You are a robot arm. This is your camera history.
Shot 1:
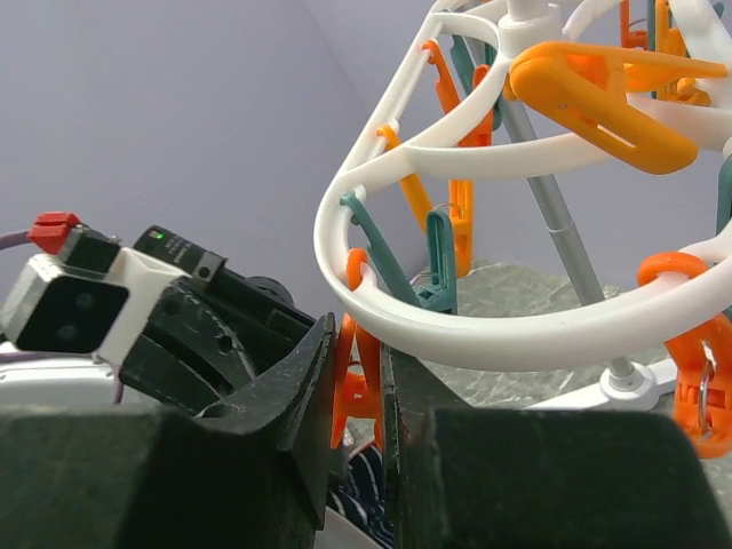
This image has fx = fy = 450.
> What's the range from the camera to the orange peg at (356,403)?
Maybe 0.14 meters.
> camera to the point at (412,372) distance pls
0.10 meters or so.
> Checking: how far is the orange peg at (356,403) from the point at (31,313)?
It's about 0.16 meters.
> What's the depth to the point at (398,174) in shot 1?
I'd estimate 0.16 meters.
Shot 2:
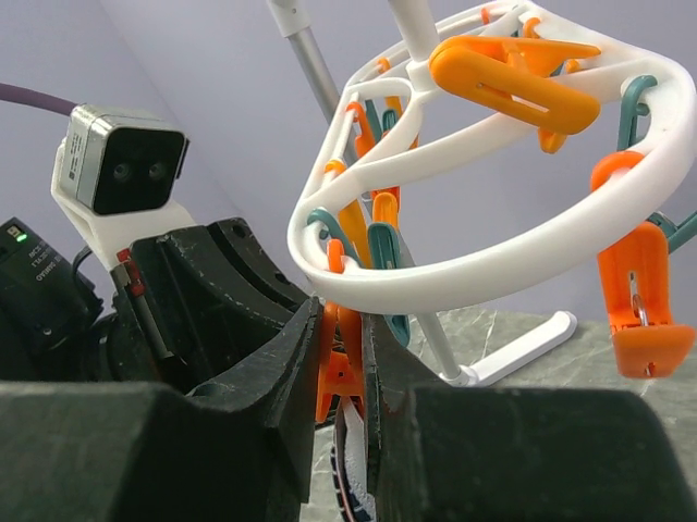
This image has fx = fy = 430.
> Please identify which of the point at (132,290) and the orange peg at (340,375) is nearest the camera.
The orange peg at (340,375), it seems.
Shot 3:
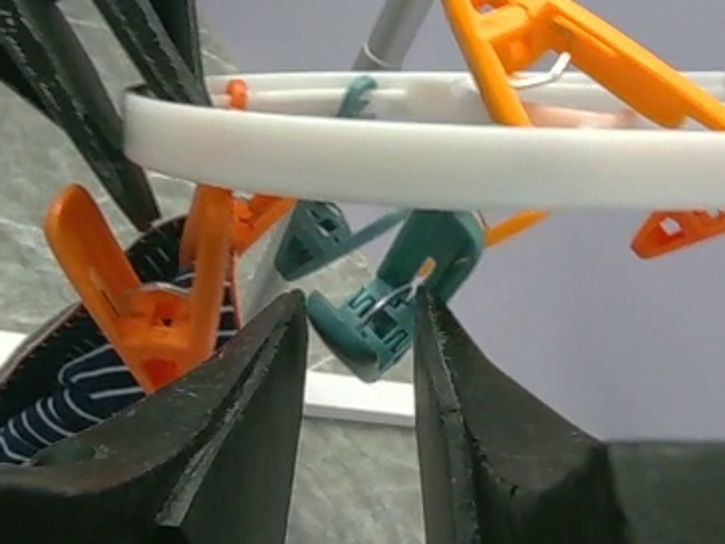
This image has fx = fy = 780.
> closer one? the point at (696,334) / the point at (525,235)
The point at (696,334) sits closer.
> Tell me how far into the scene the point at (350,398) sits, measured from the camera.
Depth: 0.62 meters.
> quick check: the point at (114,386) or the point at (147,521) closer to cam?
The point at (147,521), by the look of it.
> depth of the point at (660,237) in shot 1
Around 0.57 meters.
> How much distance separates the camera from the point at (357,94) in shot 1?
0.91 meters.
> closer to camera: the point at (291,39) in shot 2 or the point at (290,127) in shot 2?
The point at (291,39) in shot 2 is closest.
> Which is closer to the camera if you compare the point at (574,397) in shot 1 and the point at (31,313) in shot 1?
The point at (31,313) in shot 1, I think.
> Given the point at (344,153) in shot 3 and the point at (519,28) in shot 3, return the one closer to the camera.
Looks like the point at (344,153) in shot 3.
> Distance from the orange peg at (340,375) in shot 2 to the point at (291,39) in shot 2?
I get 0.29 meters.
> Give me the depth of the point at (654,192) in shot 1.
Roughly 0.54 meters from the viewpoint.
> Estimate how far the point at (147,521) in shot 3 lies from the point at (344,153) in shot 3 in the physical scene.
Around 0.07 meters, point to point.
